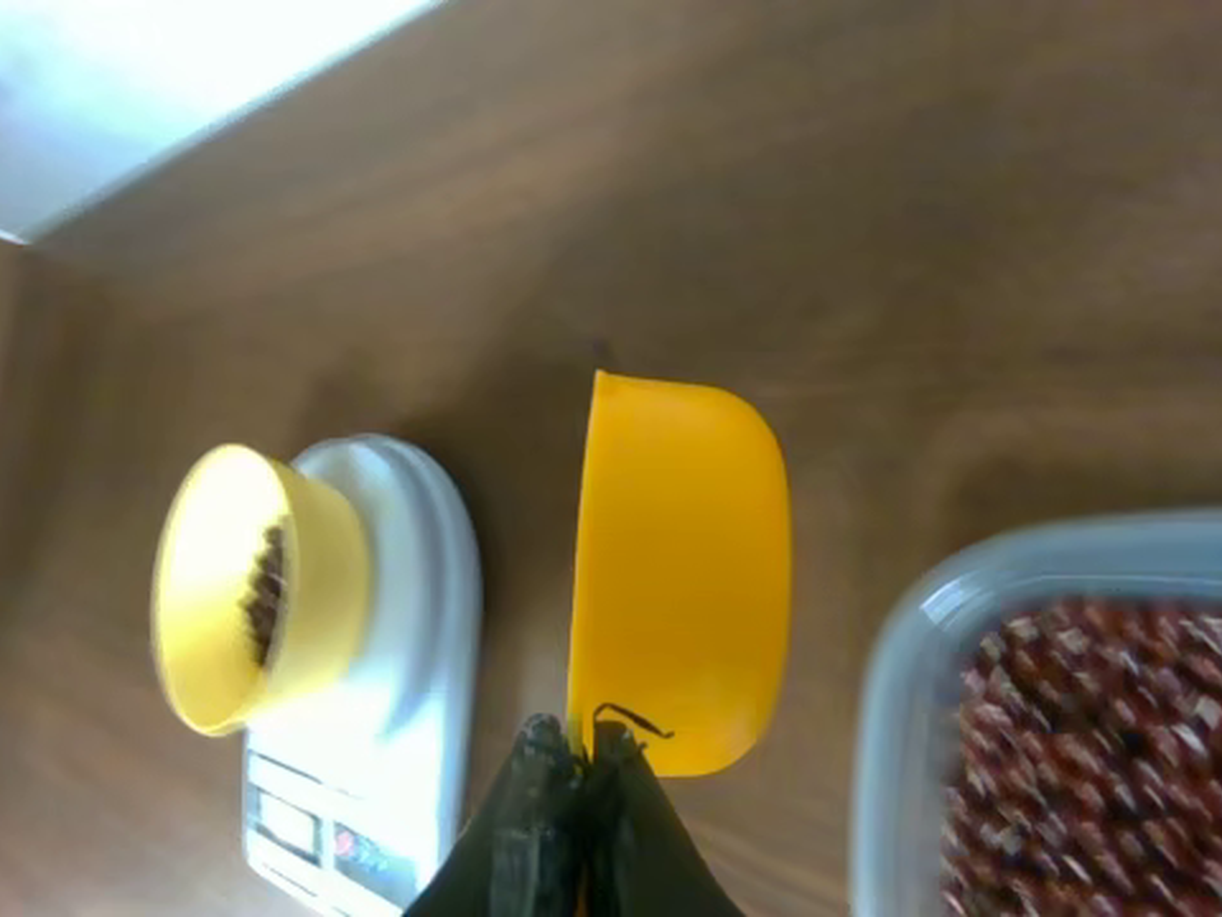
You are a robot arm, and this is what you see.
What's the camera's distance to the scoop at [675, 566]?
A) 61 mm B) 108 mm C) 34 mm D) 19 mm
B
